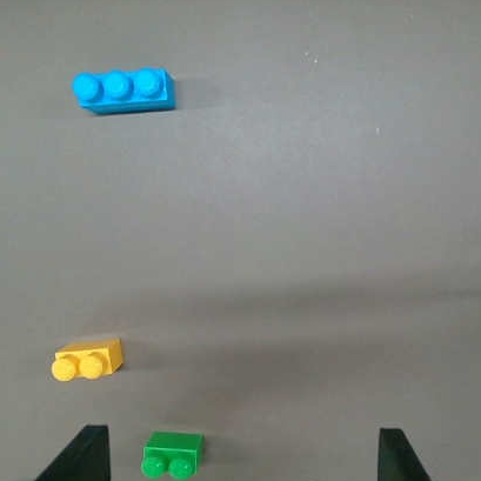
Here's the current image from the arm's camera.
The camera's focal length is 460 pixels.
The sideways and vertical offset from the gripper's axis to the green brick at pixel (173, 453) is 108 mm left and 187 mm down.
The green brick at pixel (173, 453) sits 409 mm from the gripper's fingertips.
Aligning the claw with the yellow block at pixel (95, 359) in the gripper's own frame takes 188 mm left and 71 mm down.
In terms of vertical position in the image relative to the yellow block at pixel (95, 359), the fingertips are further down.
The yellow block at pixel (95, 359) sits 386 mm from the gripper's fingertips.
